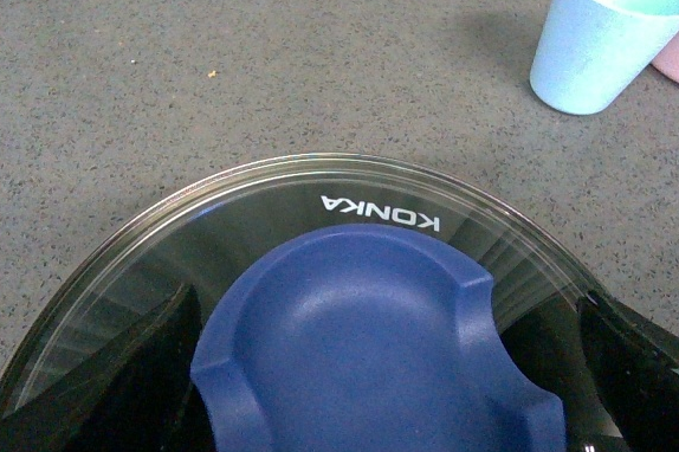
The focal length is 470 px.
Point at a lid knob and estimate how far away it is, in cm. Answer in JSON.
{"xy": [372, 363], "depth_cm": 8.1}
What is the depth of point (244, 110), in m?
0.294
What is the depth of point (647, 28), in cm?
24.7
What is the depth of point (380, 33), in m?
0.355
